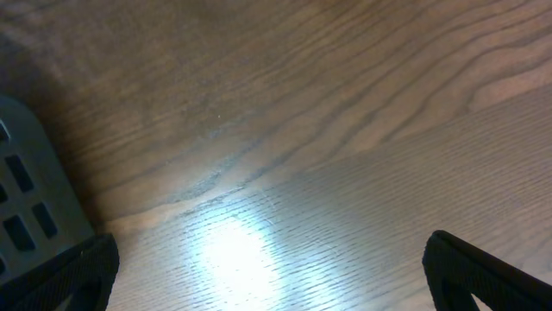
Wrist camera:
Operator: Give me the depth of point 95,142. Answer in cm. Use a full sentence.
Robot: Measured from the camera, point 95,142 is 23.5 centimetres away.
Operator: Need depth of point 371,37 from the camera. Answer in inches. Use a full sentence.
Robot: The range from the camera to point 371,37 is 8.6 inches.
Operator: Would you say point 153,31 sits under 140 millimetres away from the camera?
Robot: no
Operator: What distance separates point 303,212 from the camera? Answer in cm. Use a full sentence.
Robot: In this image, the depth of point 303,212 is roughly 25.2 centimetres.
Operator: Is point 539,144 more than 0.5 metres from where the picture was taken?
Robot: no
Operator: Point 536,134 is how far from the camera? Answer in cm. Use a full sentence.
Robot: Point 536,134 is at a depth of 23.9 centimetres.
